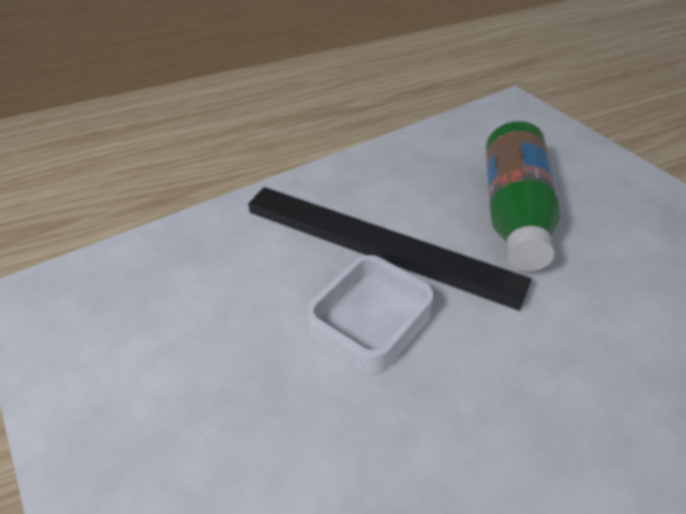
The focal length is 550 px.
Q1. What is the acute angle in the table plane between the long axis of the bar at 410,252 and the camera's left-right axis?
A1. 28°

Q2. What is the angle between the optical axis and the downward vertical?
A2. 44°

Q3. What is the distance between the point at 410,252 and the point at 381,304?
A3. 5 cm

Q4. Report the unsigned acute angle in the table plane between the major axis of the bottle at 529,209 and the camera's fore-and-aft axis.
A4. 8°

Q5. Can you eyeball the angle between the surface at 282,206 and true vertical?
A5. 89°

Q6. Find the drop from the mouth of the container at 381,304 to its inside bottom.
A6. 2 cm

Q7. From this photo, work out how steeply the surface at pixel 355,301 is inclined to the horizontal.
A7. 0°

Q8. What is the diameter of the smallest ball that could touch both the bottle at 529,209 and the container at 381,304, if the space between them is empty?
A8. 6 cm

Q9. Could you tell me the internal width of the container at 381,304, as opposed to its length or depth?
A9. 5 cm

